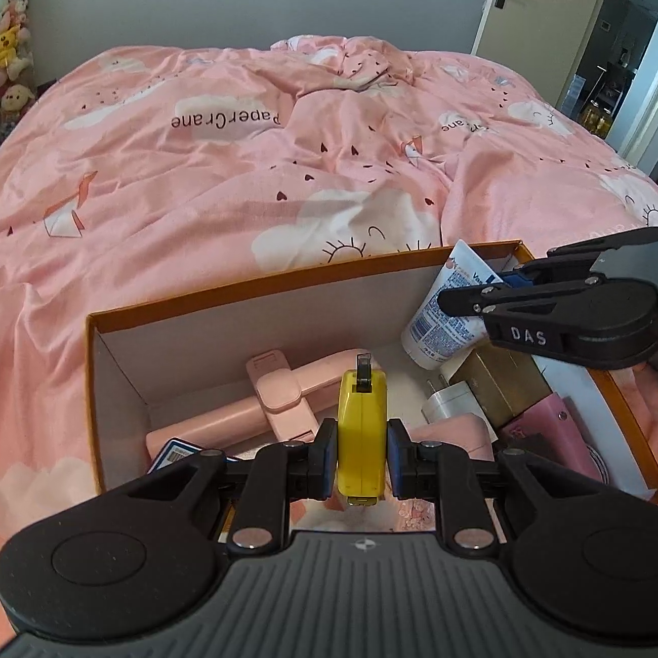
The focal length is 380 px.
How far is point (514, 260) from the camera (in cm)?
27.6
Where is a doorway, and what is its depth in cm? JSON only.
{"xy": [610, 76], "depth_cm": 292.0}
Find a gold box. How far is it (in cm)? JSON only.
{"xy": [499, 384], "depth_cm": 26.3}
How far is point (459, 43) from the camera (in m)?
1.584
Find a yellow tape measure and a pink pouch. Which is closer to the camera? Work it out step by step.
Yellow tape measure: pixel (361, 430), depth ≈ 13.7 cm
Pink pouch: pixel (559, 425), depth ≈ 23.2 cm
Depths: 13.7 < 23.2
Answer: yellow tape measure
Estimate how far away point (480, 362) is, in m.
0.274
